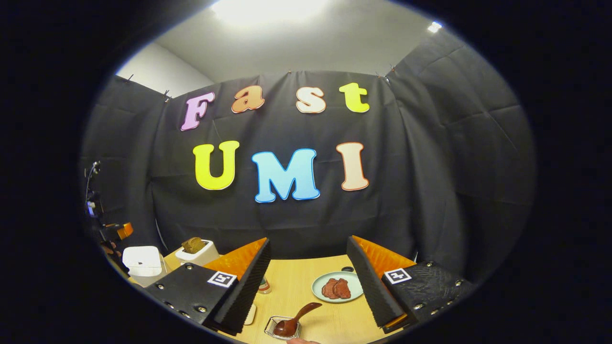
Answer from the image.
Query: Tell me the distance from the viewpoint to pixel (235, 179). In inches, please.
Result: about 31.9 inches
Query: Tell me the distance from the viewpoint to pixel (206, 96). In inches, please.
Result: about 33.1 inches
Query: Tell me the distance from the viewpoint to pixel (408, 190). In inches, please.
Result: about 32.3 inches
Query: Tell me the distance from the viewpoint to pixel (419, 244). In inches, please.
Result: about 25.6 inches
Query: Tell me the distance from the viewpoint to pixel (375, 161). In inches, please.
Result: about 34.1 inches
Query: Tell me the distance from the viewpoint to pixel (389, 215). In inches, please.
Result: about 31.5 inches
